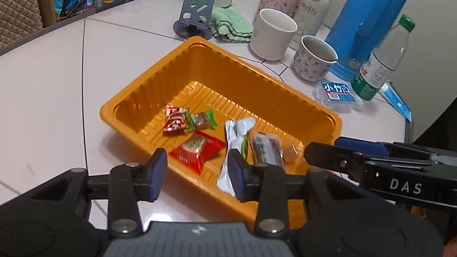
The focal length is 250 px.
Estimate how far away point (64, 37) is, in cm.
44.4
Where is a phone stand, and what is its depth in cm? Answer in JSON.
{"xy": [194, 13], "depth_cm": 48.1}
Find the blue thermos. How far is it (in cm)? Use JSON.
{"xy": [373, 7], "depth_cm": 38.1}
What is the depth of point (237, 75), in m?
0.389
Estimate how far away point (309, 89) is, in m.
0.481
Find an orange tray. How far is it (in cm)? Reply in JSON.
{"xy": [144, 95], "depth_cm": 32.3}
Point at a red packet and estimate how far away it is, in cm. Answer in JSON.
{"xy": [196, 150], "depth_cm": 29.9}
